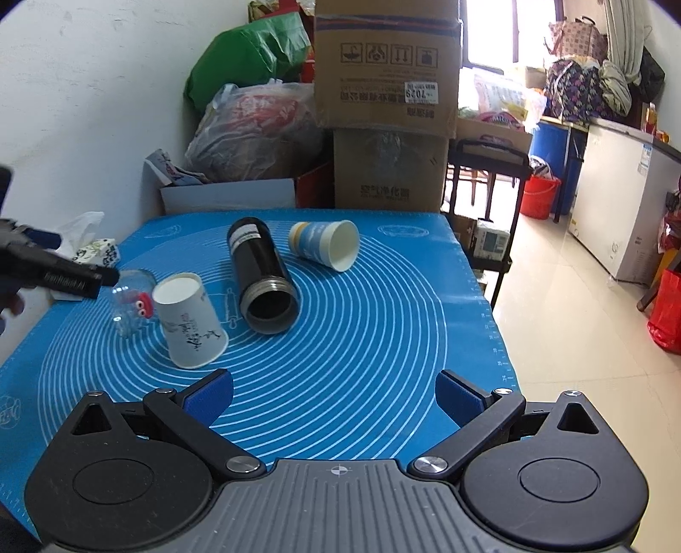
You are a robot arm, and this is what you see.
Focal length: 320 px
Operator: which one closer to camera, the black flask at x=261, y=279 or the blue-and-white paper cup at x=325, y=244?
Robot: That would be the black flask.
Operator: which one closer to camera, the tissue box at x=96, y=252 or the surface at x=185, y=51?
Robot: That would be the tissue box at x=96, y=252.
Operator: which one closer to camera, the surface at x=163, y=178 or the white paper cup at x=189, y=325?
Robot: That would be the white paper cup at x=189, y=325.
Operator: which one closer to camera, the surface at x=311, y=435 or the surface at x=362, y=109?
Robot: That would be the surface at x=311, y=435.
